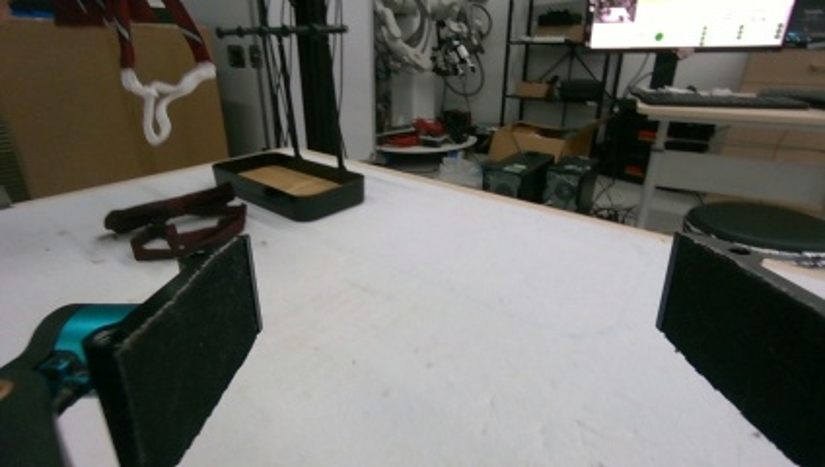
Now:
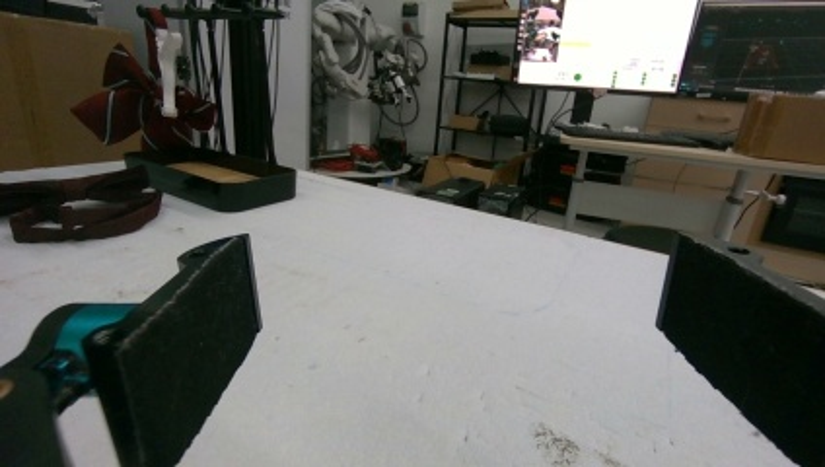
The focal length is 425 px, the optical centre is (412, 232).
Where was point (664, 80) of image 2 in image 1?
[766, 32]
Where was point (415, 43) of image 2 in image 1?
[479, 8]
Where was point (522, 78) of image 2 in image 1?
[595, 43]
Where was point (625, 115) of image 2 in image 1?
[716, 75]
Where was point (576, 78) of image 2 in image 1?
[658, 38]
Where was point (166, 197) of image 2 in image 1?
[250, 207]
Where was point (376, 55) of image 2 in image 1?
[438, 24]
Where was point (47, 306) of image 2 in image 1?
hidden
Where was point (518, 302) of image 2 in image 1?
[582, 323]
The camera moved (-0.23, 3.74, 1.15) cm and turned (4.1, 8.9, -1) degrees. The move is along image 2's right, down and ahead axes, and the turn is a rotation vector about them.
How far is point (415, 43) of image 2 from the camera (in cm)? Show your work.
In image 1: (479, 8)
Lens distortion: small
Without the rotation = (479, 8) rotated by (-4.1, -8.9, 1) degrees = (415, 49)
Shift in y = 49 − 43 = 6 px, too small to triangulate
Depth ≈ 322.6 cm
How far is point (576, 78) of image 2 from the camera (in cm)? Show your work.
In image 1: (658, 38)
Lens distortion: small
Without the rotation = (658, 38) rotated by (-4.1, -8.9, 1) degrees = (574, 89)
Shift in y = 89 − 78 = 11 px
Pixels from centre = 89 − 232 = -143 px
Depth = (focal length × move down − pixels from centre × move ahead) ÷ shift = (425 × 3.74 − (-143) × 1.15) ÷ 11 = (1589.5 − (-164.45)) ÷ 11 = 1753.95 ÷ 11 = 159.5 cm
